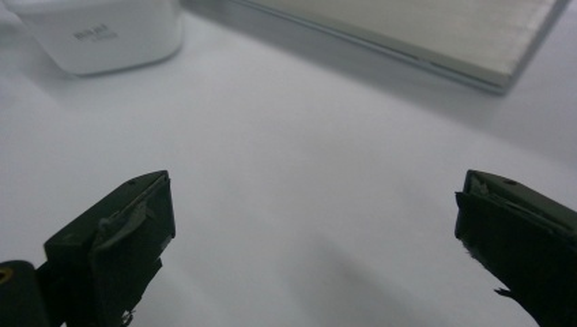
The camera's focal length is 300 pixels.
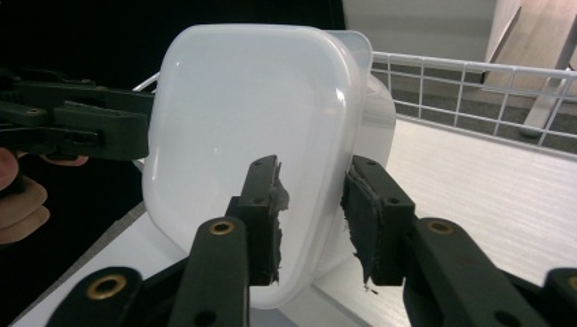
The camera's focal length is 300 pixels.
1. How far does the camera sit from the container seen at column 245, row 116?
15.2 cm
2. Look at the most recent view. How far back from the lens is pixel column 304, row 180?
11.4 cm
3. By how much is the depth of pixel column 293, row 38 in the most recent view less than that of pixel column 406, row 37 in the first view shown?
10.2 cm
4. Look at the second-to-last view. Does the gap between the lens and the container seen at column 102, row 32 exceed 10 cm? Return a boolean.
True
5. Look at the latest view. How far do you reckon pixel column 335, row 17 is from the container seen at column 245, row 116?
168.8 cm
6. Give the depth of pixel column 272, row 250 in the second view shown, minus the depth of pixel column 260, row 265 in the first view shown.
-6.4 cm
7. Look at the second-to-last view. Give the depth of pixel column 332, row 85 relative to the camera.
22.3 cm
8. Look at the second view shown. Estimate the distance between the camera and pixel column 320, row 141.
11.0 cm
